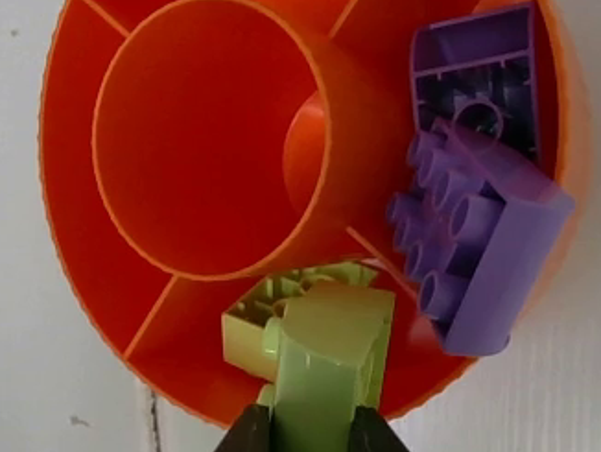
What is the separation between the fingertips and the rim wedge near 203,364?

7.7 centimeters

